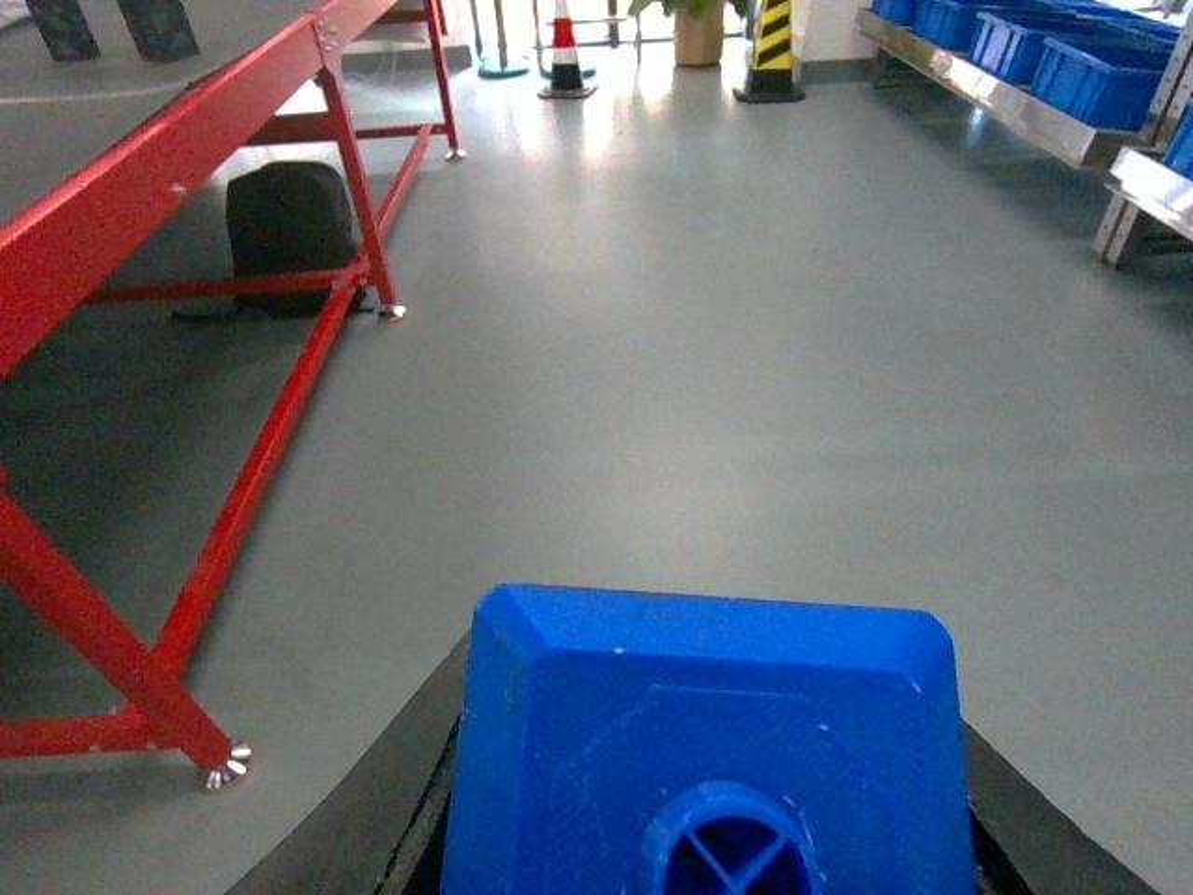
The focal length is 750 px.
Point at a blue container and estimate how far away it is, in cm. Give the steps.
Position in the image: (660, 744)
Endpoints: (459, 740), (960, 740)
Size in the image = 960 - 459 = 501 px
Real size ≈ 4.5 cm
Distance from the camera = focal length · real size / size in the image = 750 · 4.5 / 501 = 6.7 cm
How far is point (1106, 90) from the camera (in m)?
2.070
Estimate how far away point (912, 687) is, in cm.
6.2
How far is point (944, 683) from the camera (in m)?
0.064
